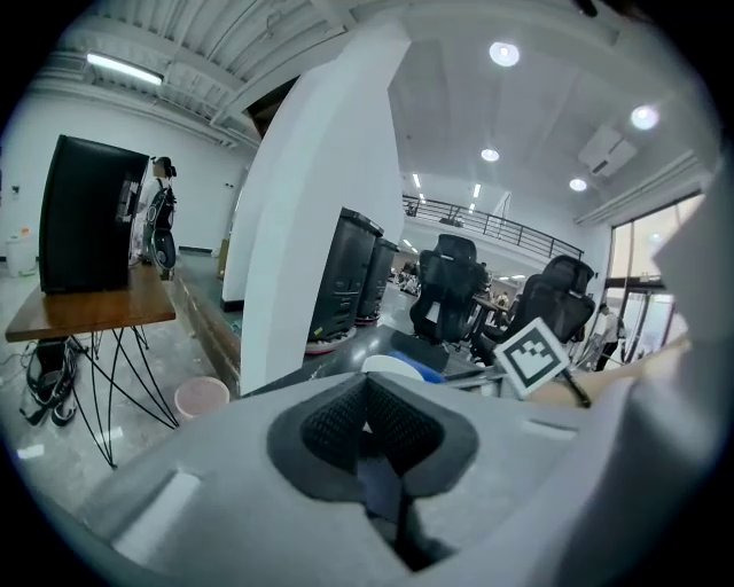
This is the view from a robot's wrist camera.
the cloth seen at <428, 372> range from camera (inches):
10
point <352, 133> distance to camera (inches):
23
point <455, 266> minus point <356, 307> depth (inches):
-14
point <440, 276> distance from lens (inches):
50
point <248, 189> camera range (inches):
45
